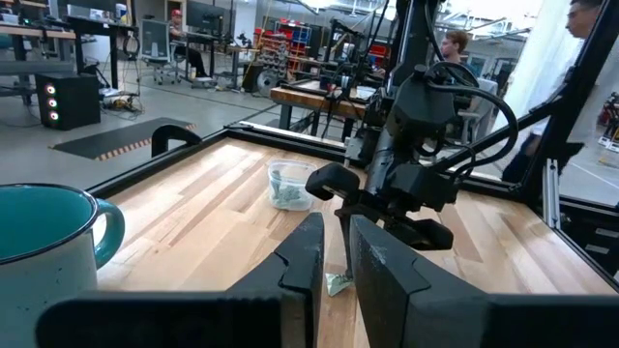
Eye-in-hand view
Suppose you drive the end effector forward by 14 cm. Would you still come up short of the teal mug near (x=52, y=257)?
No.

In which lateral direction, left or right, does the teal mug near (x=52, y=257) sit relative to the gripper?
Left.

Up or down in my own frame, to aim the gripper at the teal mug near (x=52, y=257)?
Down.

